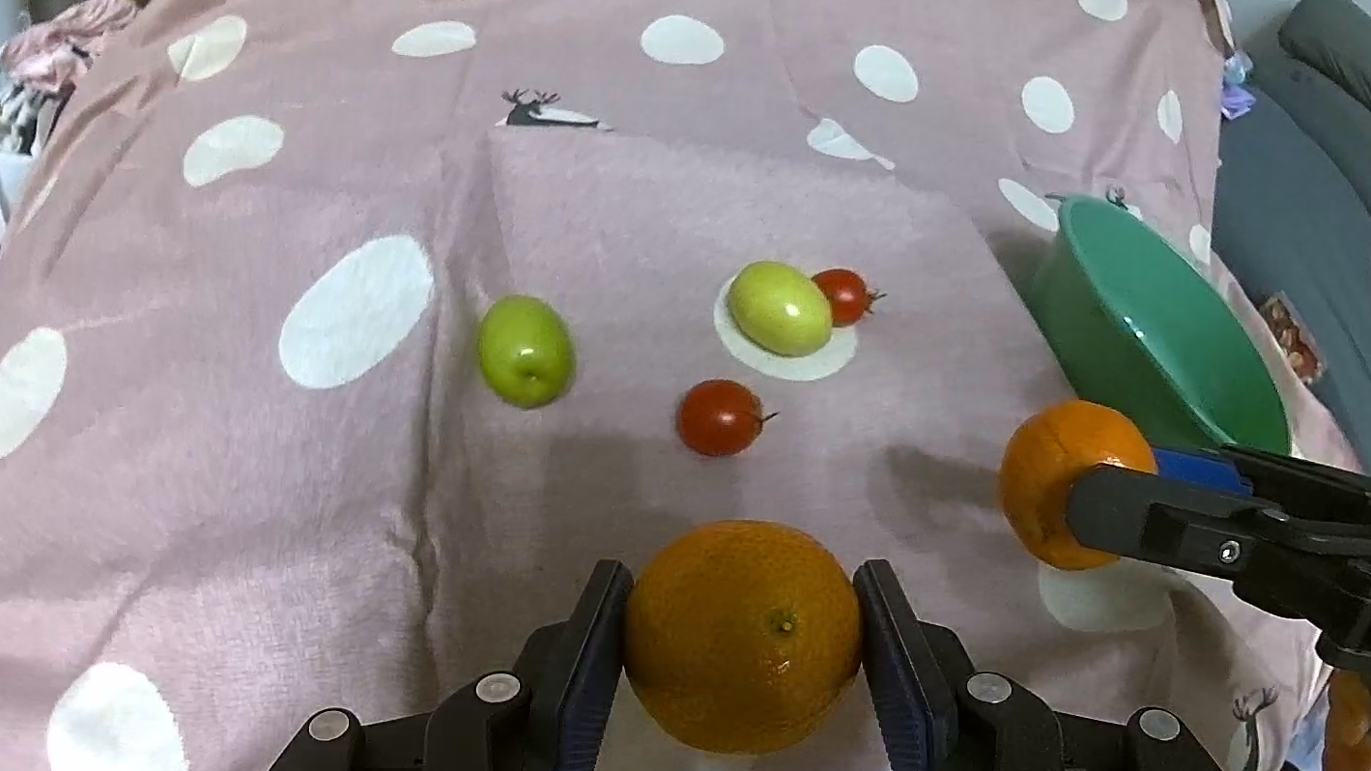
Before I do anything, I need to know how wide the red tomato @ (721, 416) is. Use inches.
roughly 1.2 inches
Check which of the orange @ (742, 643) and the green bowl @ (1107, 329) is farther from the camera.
the green bowl
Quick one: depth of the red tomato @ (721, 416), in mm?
roughly 206 millimetres
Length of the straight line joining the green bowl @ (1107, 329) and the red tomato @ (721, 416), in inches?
roughly 7.2 inches
